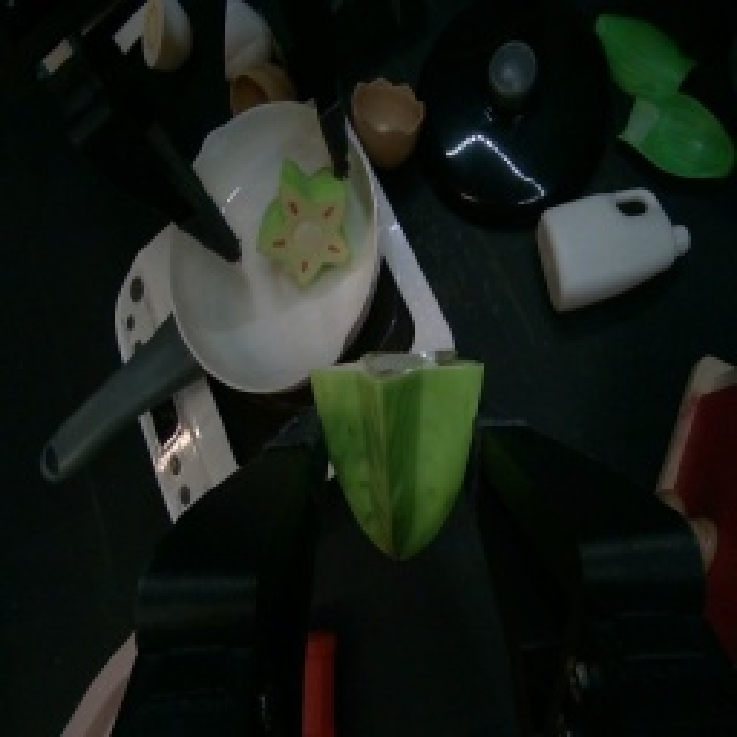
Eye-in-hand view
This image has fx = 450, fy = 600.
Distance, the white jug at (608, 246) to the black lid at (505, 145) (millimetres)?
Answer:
70 mm
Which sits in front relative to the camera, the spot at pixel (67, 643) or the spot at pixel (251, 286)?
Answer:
the spot at pixel (251, 286)
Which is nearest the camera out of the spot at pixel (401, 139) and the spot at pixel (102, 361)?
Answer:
the spot at pixel (401, 139)
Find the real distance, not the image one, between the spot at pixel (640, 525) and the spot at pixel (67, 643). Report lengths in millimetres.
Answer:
332 mm
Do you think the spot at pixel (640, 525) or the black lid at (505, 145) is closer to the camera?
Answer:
the spot at pixel (640, 525)
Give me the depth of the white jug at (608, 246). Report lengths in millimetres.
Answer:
224 mm
